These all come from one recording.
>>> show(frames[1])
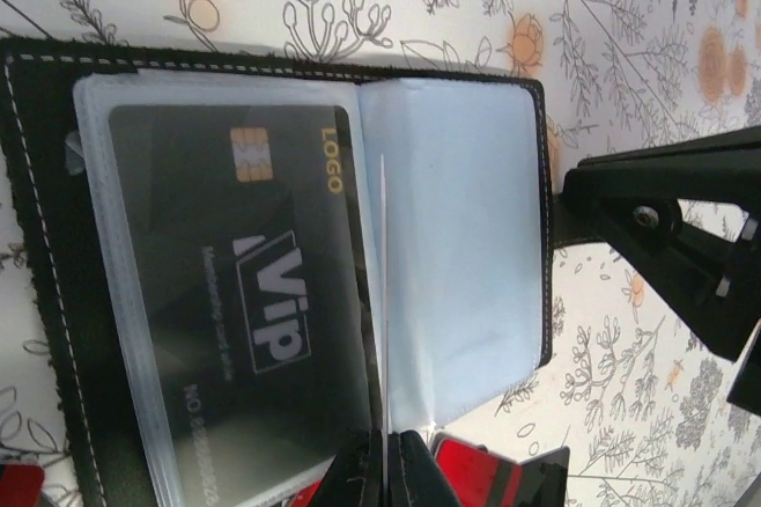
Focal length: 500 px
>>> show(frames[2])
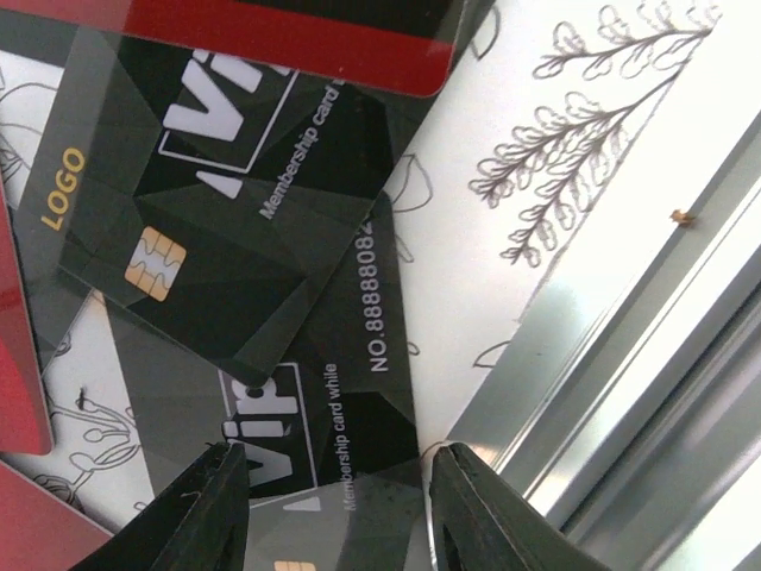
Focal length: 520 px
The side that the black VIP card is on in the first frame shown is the left.
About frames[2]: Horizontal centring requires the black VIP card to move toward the right.
